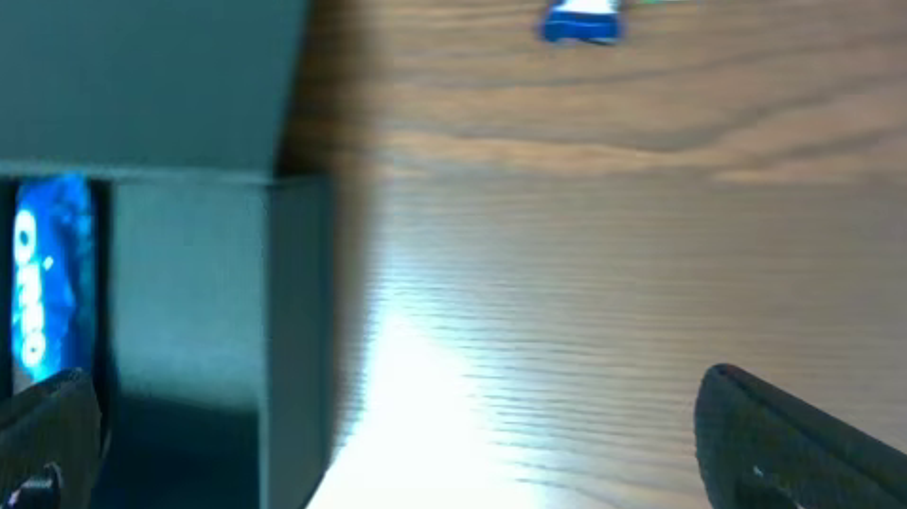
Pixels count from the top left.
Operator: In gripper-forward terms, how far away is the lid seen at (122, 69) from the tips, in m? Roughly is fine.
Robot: 0.23
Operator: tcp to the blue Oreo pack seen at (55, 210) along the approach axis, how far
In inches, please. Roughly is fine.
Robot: 9
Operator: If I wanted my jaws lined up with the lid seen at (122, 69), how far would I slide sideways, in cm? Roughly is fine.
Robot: left: 13
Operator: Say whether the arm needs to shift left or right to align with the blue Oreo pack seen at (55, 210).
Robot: left
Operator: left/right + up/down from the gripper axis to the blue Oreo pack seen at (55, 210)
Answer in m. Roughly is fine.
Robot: left: 0.19 and down: 0.08
